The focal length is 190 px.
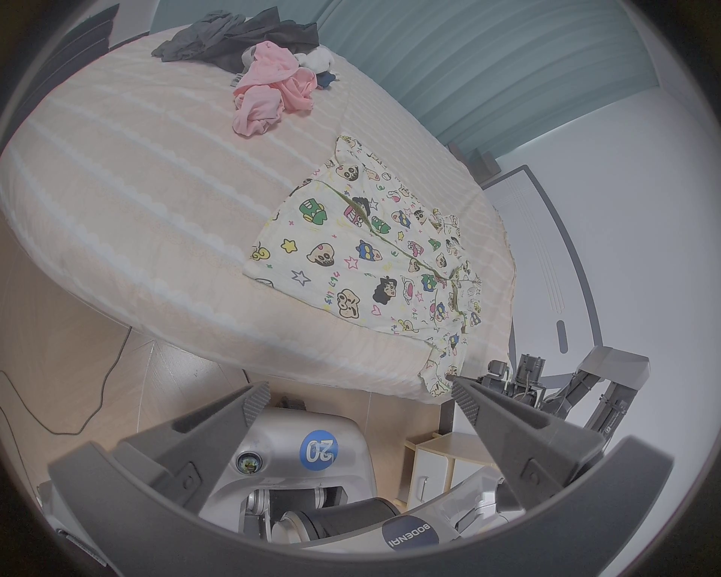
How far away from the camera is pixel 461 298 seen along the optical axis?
0.535 metres

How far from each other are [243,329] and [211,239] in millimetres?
115

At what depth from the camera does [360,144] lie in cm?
43.4

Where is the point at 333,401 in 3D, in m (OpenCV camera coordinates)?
(-0.101, 0.430, 0.678)

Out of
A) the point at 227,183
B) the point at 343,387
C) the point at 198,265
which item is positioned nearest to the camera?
the point at 198,265

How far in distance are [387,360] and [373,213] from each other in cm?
29.4

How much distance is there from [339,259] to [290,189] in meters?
0.142

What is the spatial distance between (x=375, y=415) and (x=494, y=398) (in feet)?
2.841

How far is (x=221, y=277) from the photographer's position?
198 millimetres

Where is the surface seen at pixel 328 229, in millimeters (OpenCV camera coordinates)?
(-52, -96, 310)

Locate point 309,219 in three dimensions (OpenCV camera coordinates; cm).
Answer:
(-7.9, -10.8, 29.3)

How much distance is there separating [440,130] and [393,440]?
6.951 feet

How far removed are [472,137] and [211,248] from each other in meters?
1.987

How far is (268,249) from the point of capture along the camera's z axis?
0.239 meters

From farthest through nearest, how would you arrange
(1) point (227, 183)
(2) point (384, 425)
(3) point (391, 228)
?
(2) point (384, 425) → (3) point (391, 228) → (1) point (227, 183)

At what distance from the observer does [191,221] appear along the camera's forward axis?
184mm

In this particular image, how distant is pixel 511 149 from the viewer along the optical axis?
3.926 ft

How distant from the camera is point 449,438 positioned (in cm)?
80.0

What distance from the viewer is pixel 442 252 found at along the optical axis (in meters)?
0.531

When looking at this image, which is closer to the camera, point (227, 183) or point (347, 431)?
point (227, 183)

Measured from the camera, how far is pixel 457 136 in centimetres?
128.2

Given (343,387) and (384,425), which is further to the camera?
(384,425)

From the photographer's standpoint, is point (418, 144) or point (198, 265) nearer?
point (198, 265)
